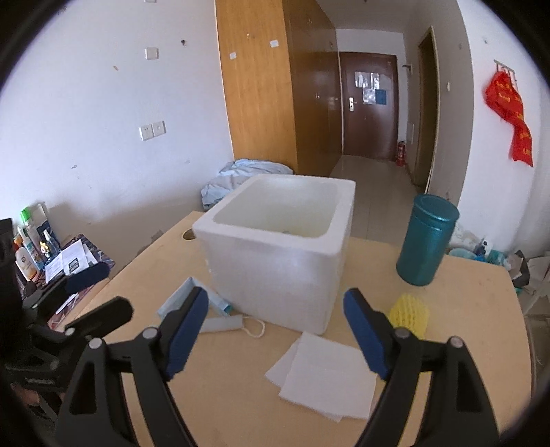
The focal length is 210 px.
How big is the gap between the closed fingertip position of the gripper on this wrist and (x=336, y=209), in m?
0.147

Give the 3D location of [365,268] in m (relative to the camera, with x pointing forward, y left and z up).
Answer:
(0.371, -0.170, -0.066)

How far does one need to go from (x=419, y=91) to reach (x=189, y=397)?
3.218m

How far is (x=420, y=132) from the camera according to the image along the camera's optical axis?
200.4 cm

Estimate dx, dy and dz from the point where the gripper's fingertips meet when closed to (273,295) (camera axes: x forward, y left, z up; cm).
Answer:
(12.0, 0.4, -3.8)

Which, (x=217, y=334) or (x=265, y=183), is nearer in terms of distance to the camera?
(x=217, y=334)

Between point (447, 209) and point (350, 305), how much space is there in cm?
28.6

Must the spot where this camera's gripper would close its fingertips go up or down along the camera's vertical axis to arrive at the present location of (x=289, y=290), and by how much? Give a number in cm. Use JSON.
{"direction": "down", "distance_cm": 2.6}

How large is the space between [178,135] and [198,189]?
0.436 metres

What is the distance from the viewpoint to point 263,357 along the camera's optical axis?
0.836 feet

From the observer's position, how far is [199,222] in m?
0.245

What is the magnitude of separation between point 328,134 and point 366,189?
2.822 feet

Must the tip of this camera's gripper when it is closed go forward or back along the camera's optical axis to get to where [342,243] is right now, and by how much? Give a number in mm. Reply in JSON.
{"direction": "forward", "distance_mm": 61}

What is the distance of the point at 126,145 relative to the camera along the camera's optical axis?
0.863m

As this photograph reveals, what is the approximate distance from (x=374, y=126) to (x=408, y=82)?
1107 millimetres

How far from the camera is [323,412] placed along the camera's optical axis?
17.9 cm

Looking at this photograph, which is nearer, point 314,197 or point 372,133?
point 314,197

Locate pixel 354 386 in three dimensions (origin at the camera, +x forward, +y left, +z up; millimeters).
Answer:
(199, -99, -191)

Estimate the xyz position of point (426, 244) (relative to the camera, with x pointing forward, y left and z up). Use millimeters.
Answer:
(271, -238, -17)

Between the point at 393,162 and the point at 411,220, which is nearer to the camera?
the point at 411,220

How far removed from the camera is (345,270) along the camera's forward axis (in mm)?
373

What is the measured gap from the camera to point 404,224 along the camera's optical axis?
173.4cm

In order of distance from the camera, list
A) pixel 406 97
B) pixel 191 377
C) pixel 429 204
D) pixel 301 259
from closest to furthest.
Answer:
pixel 301 259 < pixel 191 377 < pixel 429 204 < pixel 406 97

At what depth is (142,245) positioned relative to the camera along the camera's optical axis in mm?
1104

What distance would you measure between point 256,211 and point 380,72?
3915mm

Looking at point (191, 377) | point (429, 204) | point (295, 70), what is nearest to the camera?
point (191, 377)

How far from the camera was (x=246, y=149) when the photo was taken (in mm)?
1682
